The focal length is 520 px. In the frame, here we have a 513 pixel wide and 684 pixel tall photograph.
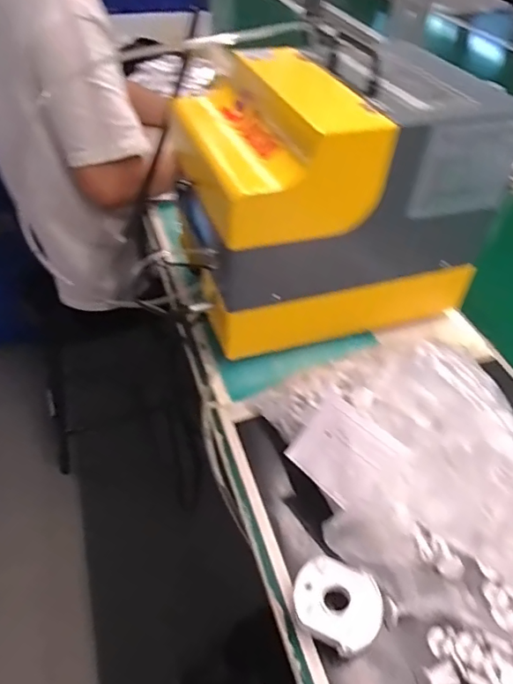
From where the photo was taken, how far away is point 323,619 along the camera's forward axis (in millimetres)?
419

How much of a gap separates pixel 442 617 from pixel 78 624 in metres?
1.203

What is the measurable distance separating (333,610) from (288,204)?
1.183 ft

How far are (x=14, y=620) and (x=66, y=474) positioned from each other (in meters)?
0.378

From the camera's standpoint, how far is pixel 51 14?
72.2 cm

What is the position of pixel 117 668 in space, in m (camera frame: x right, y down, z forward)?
(-0.352, 0.827, 1.310)

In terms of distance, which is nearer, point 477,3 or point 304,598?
point 304,598

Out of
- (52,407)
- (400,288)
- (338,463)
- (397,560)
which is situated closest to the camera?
(397,560)

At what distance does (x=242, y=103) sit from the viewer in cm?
59.1

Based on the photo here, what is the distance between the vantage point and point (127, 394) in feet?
4.406

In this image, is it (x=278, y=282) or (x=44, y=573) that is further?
(x=44, y=573)

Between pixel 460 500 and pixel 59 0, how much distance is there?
80.9cm

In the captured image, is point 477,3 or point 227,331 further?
point 477,3

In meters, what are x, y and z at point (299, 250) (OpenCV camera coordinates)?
(0.073, -0.155, 0.879)

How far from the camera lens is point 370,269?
892mm

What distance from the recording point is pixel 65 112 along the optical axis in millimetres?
752

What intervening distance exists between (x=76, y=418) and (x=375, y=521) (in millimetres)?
1008

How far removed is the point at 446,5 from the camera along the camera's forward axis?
2.182m

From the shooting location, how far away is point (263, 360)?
65.3cm

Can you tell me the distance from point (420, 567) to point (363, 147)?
38.4 centimetres

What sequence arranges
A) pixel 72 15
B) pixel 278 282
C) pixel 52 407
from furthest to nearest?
pixel 52 407 → pixel 278 282 → pixel 72 15

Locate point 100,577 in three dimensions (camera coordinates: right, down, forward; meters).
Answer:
(-0.408, 0.618, 1.356)

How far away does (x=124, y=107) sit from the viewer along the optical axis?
762mm
